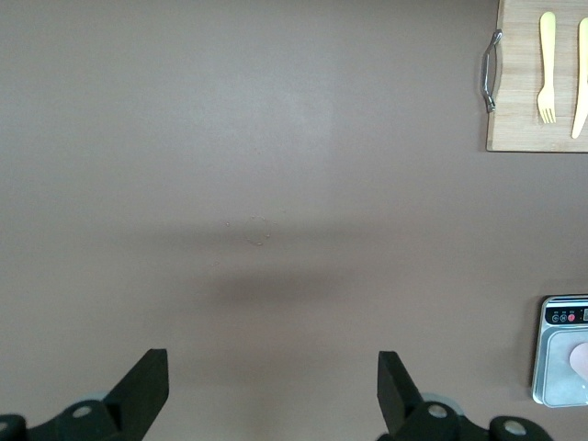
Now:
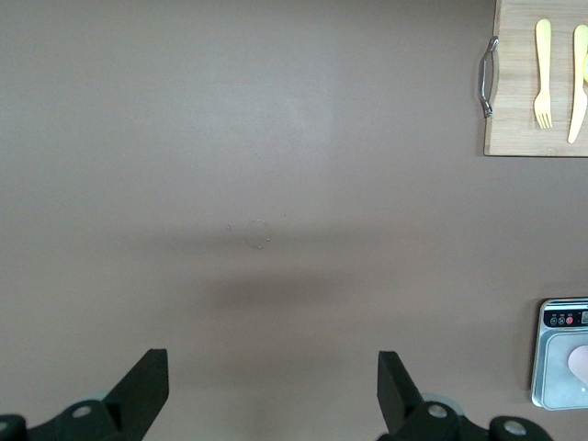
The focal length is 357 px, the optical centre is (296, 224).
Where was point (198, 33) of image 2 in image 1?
[197, 26]
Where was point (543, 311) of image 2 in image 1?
[545, 309]
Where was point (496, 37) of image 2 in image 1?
[500, 30]
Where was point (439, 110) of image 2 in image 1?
[441, 105]
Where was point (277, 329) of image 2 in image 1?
[277, 326]
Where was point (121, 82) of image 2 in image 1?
[118, 76]
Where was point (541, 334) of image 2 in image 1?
[543, 332]
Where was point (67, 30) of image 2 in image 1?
[63, 23]
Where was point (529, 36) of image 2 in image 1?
[533, 29]
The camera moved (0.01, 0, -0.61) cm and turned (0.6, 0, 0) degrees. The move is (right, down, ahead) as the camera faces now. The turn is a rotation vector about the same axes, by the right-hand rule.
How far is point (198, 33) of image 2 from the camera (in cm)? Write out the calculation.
Same point in image 1: (197, 26)
Lens distortion: small
Without the rotation = (197, 26) rotated by (-0.6, 0, 0) degrees = (198, 31)
Shift in y = 31 − 33 = -2 px, too small to triangulate
Depth ≈ 50.9 cm
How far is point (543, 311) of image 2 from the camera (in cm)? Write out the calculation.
Same point in image 1: (545, 309)
Lens distortion: small
Without the rotation = (545, 309) rotated by (-0.6, 0, 0) degrees = (546, 313)
Shift in x = 546 − 543 = 3 px, too small to triangulate
Depth ≈ 60.9 cm
